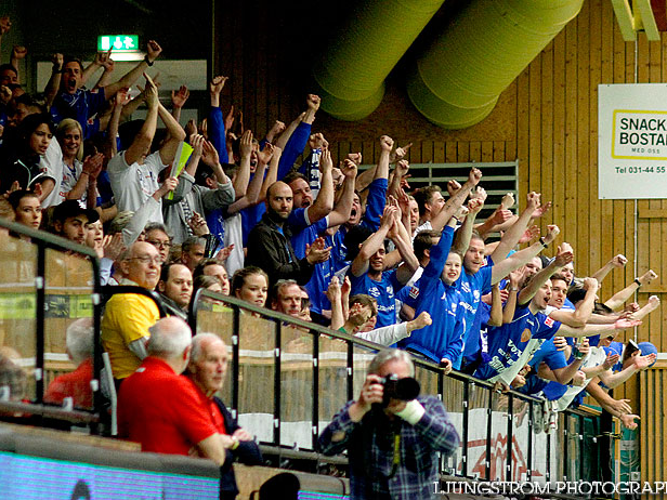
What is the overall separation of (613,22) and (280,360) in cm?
1755

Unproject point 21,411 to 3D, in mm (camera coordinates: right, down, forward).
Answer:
(-1151, 596, 8609)

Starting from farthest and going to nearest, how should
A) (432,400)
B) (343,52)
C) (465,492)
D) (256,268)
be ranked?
(343,52)
(465,492)
(256,268)
(432,400)

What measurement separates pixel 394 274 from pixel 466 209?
0.80 metres

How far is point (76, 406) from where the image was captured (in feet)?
30.8

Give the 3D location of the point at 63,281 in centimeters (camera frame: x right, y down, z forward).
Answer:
(-108, 13, 935)

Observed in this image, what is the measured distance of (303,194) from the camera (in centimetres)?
1836

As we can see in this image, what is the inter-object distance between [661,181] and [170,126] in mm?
12468

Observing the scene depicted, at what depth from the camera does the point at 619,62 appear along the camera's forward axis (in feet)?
94.8

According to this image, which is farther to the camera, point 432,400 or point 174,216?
point 174,216

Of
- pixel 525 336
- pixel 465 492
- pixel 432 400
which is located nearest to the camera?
pixel 432 400

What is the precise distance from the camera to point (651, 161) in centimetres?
2854

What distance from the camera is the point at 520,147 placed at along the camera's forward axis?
2909cm

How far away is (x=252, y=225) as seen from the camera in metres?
19.0

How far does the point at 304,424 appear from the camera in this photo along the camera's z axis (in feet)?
42.0

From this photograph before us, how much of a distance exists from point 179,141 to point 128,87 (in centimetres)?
236

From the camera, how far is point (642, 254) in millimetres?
28621

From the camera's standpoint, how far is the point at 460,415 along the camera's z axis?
17.0 metres

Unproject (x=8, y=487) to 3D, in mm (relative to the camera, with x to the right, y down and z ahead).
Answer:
(-1023, 747, 7345)

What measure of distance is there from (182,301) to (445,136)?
17.8 metres

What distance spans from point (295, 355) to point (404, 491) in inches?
141

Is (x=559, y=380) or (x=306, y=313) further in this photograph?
(x=559, y=380)

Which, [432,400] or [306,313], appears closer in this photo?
[432,400]
